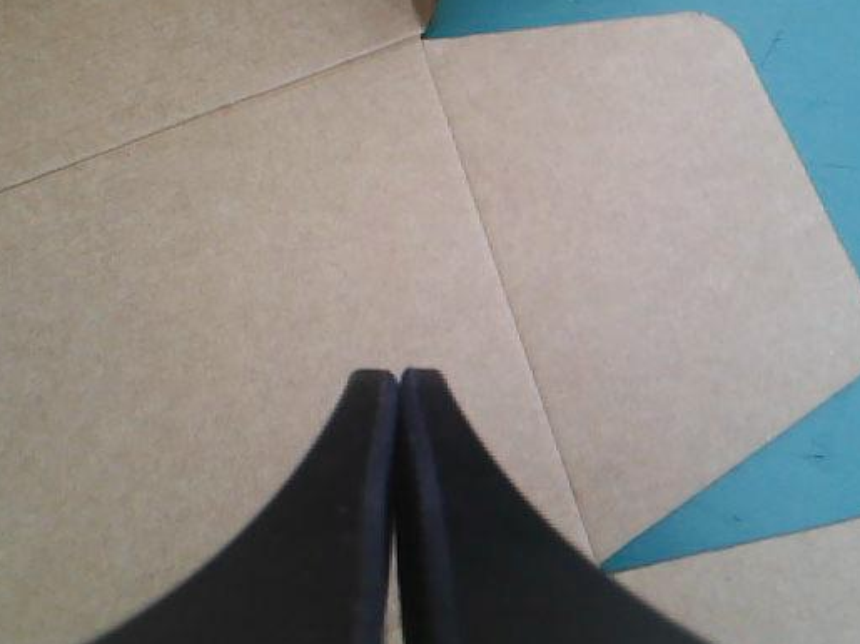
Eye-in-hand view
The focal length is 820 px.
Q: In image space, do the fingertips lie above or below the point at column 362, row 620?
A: In the picture, the fingertips are above the point at column 362, row 620.
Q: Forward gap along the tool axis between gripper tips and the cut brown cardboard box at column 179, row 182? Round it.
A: About 18 cm, forward only.
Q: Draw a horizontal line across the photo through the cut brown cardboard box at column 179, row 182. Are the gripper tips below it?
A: Yes.
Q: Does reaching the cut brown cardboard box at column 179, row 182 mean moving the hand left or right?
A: Should be left.
